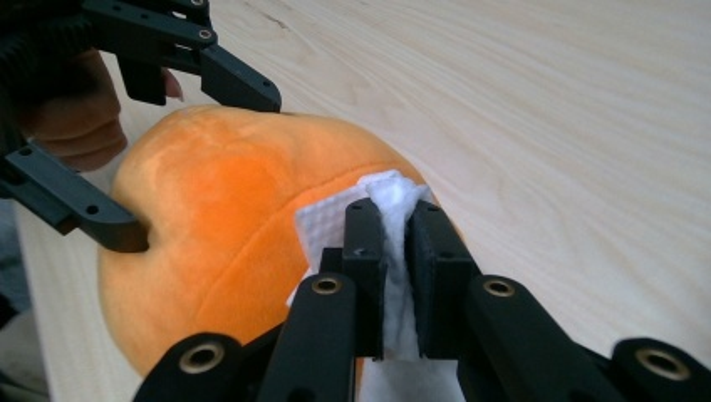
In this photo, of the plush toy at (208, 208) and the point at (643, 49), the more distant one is the point at (643, 49).
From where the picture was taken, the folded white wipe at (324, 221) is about 9.6 cm away.
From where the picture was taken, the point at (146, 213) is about 11.8 cm away.
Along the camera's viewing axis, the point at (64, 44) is 14.4 cm out.
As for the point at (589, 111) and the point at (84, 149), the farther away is the point at (589, 111).
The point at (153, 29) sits 14.6 cm from the camera.
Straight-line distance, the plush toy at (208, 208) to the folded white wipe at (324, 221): 4.1 cm.
